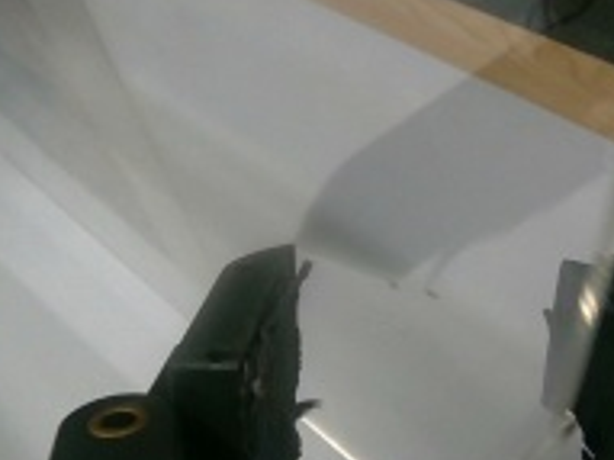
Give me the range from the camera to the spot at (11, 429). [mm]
~219 millimetres

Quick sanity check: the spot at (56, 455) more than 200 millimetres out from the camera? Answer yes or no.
No

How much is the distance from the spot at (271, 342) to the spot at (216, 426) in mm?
~15 millimetres

